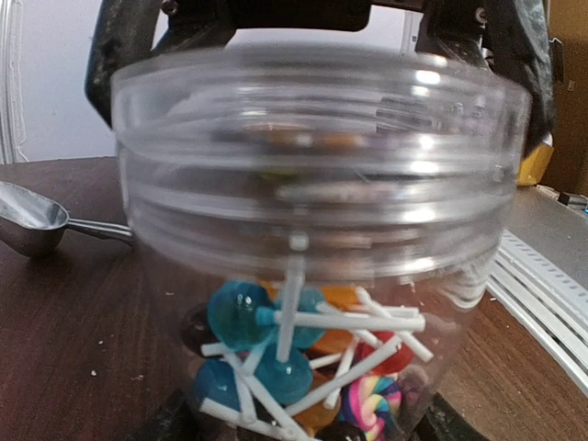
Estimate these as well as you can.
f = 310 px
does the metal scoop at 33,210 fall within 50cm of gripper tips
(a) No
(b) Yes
(b)

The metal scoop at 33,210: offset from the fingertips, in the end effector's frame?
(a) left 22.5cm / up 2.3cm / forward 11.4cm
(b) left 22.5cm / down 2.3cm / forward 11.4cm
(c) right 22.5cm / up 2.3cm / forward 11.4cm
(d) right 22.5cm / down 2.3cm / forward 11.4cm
(a)

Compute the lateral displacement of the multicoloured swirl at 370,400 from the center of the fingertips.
right 1.4cm

